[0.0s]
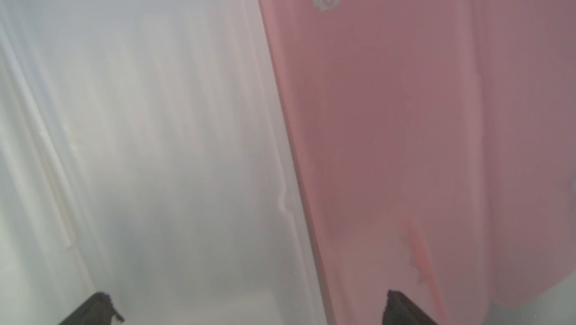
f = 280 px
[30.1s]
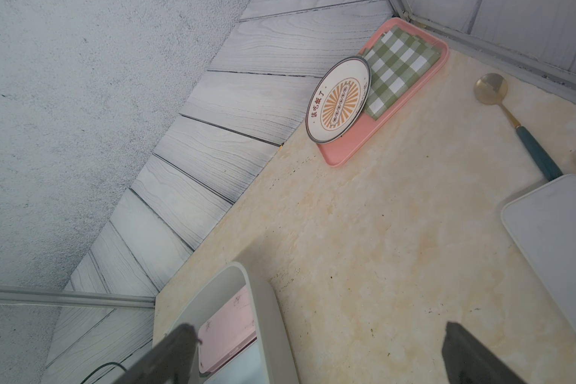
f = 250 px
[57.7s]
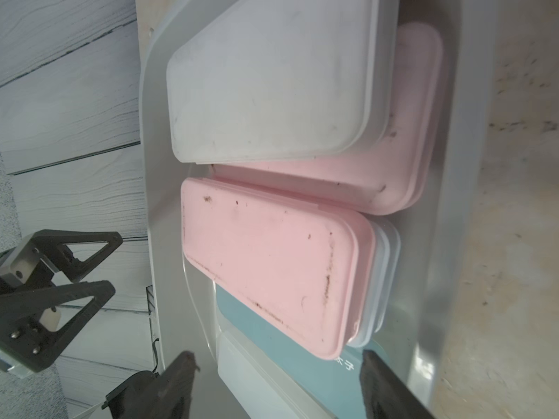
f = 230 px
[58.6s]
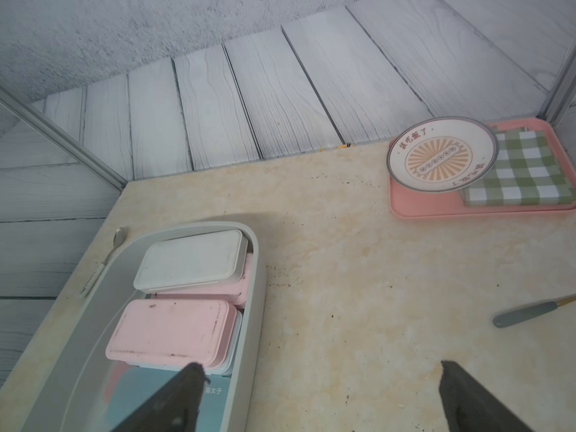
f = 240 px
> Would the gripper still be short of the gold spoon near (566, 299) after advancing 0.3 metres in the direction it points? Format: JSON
{"result": false}
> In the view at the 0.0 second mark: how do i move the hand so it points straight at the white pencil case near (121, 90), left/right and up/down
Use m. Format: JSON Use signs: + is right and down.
{"right_m": -0.045, "down_m": -0.058}
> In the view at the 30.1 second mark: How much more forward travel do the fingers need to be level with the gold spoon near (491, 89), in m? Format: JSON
{"result_m": 0.333}
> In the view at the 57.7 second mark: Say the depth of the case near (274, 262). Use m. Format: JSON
{"result_m": 0.168}
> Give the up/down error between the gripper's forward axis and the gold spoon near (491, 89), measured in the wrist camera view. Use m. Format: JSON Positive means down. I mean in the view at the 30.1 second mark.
{"down_m": -0.035}
